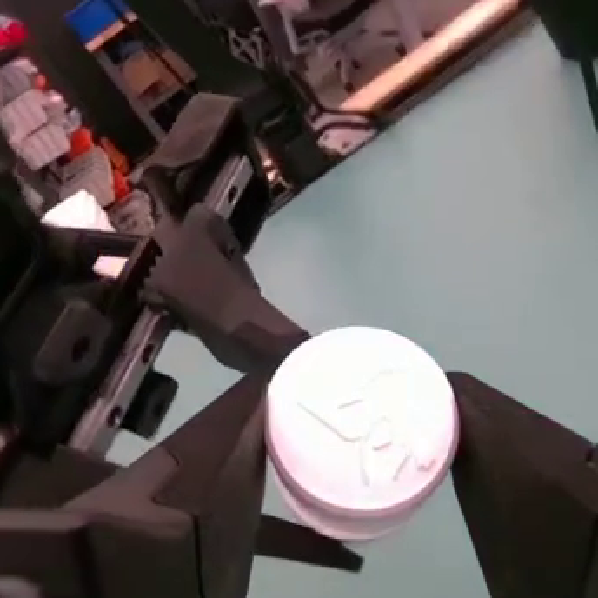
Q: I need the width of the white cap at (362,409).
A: Around 3.0 centimeters, I'd say.
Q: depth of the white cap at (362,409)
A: The depth is 9.0 centimeters.
